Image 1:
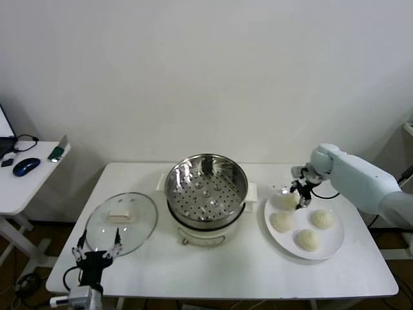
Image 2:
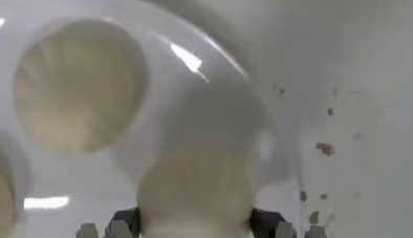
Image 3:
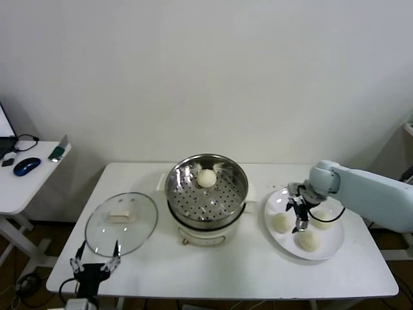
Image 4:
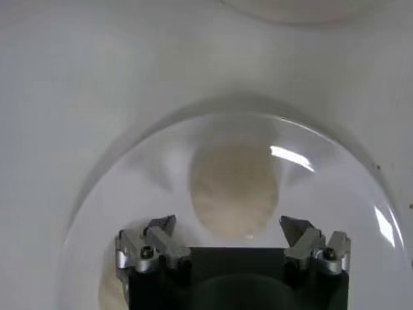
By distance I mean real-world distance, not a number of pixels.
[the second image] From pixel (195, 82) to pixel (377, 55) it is 0.165m.
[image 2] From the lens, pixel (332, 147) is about 0.305m away.
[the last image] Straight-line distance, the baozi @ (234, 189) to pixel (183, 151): 0.059m.
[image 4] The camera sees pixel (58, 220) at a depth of 0.259m.
